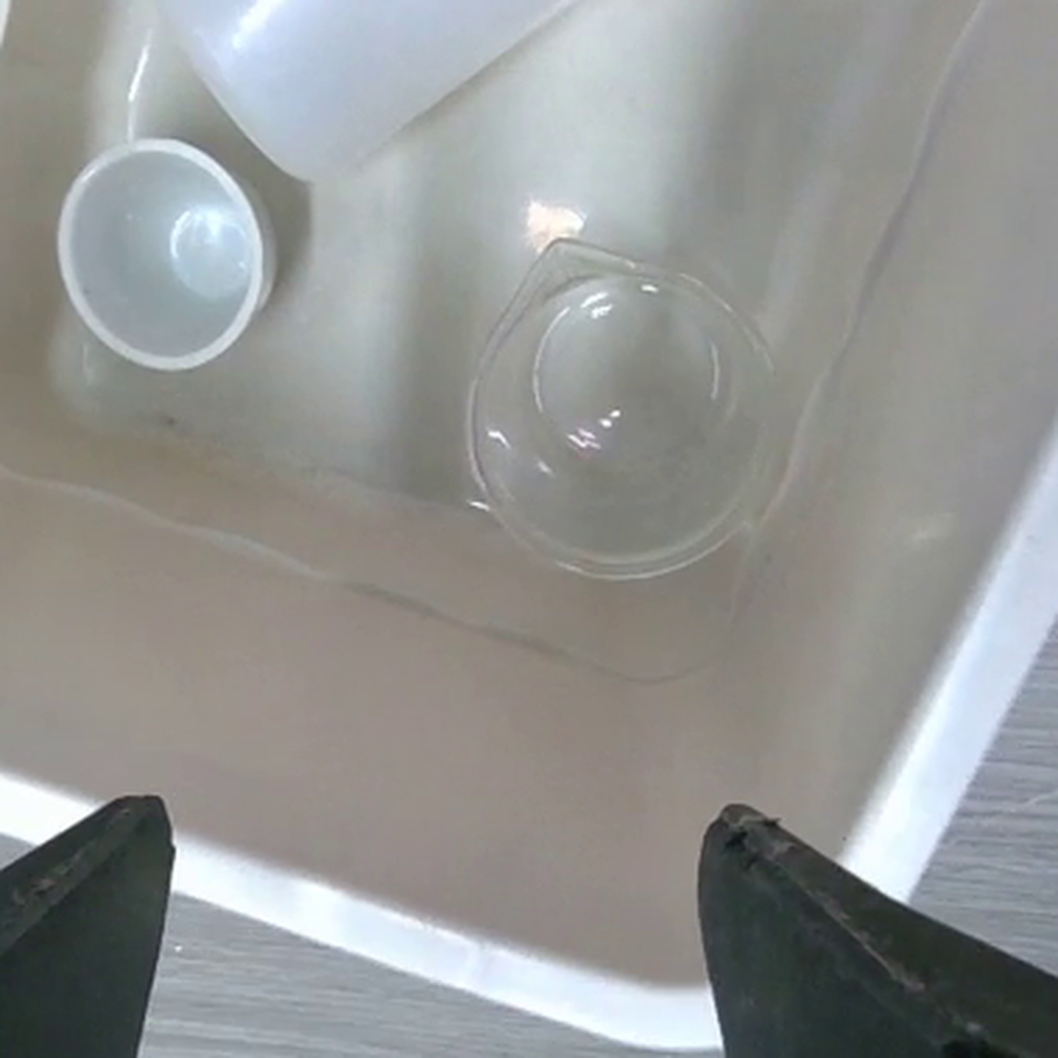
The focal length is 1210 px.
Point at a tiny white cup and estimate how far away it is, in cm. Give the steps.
Pixel: (168, 252)
Endpoints: (163, 140), (163, 369)
Span in pixels = 369 - 140 = 229 px
Physical span ≈ 4.7 cm
Depth = focal length × physical span / span in pixels = 1210 × 4.7 / 229 = 24.8 cm
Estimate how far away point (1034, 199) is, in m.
0.169
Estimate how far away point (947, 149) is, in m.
0.221
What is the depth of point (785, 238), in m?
0.265
